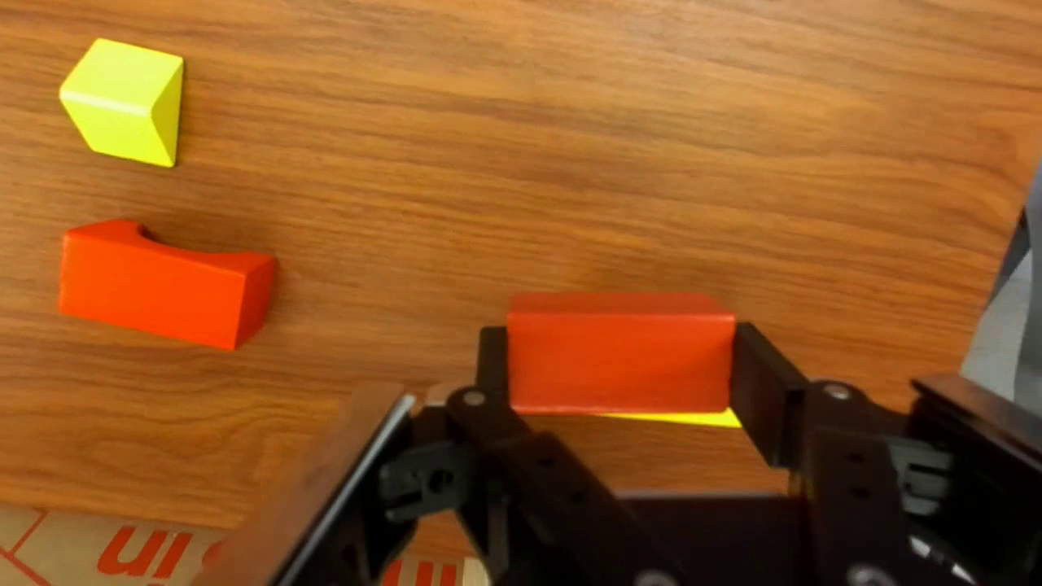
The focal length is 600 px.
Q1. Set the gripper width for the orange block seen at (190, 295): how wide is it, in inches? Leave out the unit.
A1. 1.2

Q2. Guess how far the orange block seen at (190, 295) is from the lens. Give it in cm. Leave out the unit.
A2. 20.3

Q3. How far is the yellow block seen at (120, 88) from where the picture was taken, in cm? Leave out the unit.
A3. 19.9

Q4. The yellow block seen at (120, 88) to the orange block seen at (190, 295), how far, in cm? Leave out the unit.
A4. 7.2

